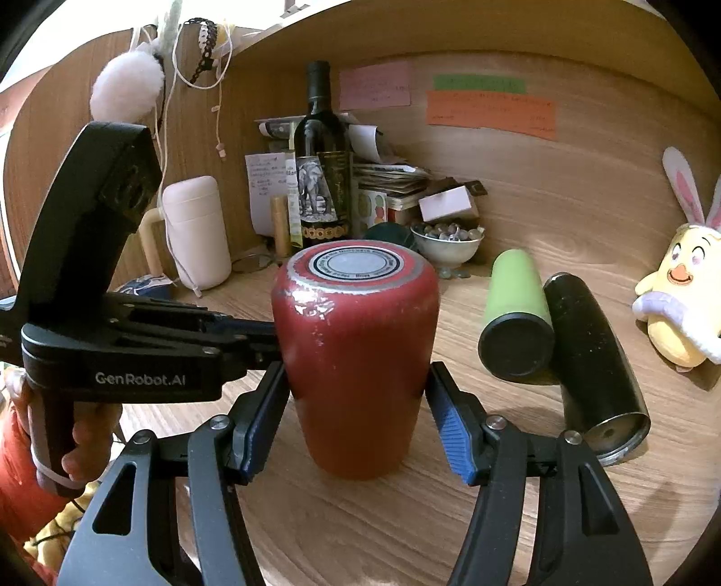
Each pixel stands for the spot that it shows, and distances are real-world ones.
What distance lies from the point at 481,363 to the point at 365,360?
0.608 feet

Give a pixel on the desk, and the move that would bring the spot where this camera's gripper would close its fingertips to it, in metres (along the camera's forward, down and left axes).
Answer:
(361, 532), offset (-0.018, 0.089, -0.002)

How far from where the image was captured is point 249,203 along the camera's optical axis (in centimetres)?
45.4

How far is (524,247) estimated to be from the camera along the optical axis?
37.0 centimetres

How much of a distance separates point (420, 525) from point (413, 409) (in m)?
0.08

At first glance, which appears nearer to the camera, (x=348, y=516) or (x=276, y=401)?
(x=276, y=401)

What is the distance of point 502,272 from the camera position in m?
0.26

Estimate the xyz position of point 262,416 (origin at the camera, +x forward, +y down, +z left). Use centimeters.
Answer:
(8.2, 3.8, 3.0)

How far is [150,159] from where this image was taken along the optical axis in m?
0.10

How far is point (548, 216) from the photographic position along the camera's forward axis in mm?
325

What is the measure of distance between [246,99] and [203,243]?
0.903 ft

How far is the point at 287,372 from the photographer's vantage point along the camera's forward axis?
102 millimetres

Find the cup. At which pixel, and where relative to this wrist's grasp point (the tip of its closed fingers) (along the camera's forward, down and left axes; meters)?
(356,361), offset (-0.050, -0.019, 0.001)

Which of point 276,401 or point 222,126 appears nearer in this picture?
point 276,401

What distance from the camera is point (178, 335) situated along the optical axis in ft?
0.31

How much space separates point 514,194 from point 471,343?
255mm

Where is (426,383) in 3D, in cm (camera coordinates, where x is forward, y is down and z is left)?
(11.3, 3.6, -3.0)

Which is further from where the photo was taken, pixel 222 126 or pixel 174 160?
pixel 222 126

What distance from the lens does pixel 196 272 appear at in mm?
330
